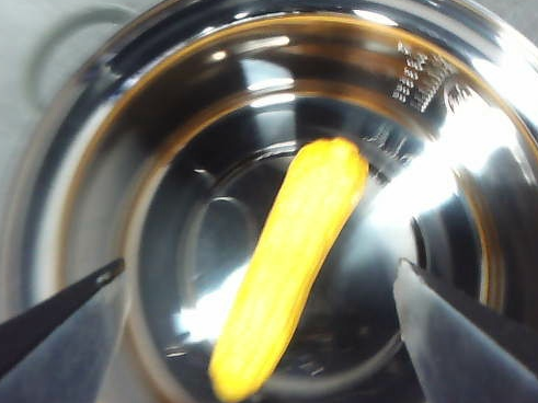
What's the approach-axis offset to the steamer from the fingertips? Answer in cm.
6.7

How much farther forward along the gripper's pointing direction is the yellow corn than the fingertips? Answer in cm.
8.6

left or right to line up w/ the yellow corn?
right

